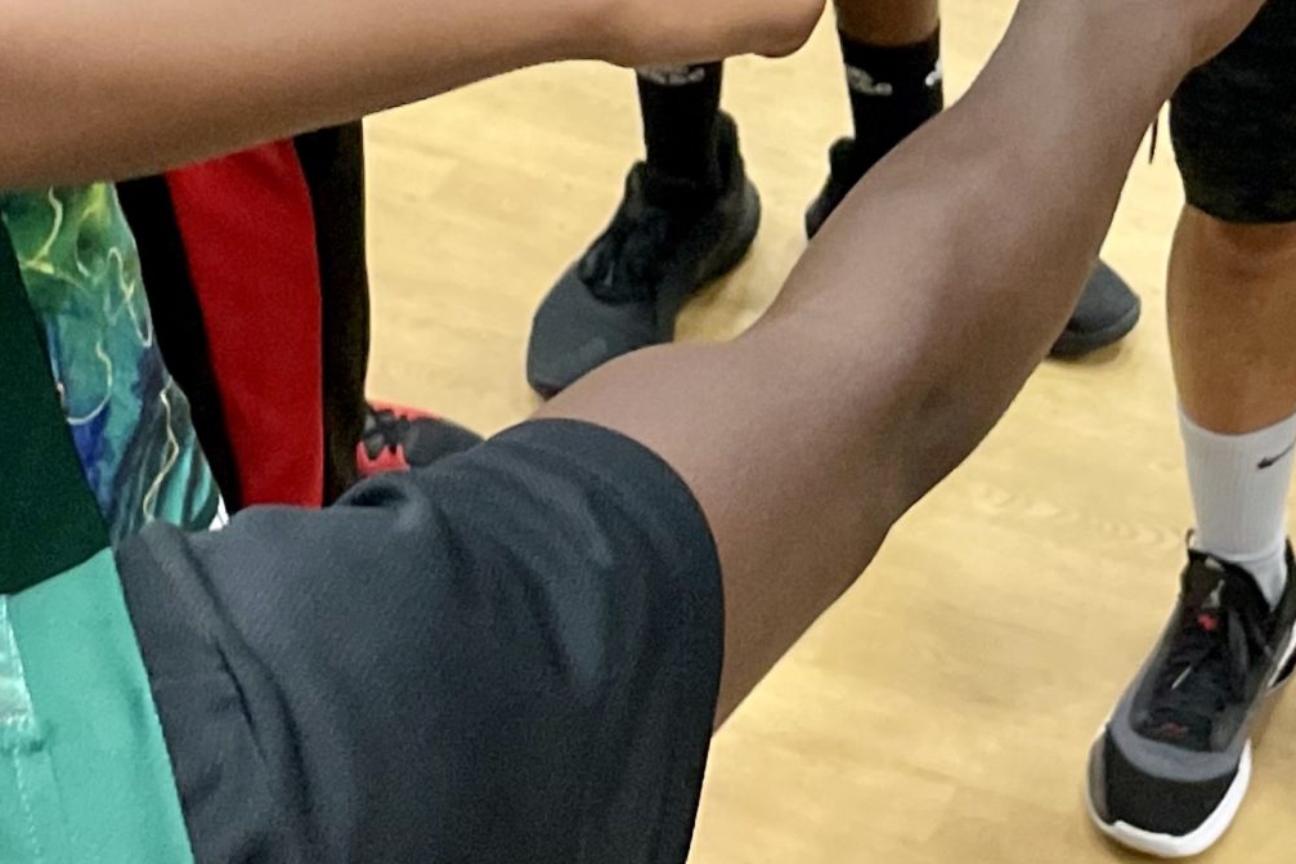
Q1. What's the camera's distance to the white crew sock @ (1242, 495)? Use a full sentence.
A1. The estimated depth of the white crew sock @ (1242, 495) from the camera is 3.05 m.

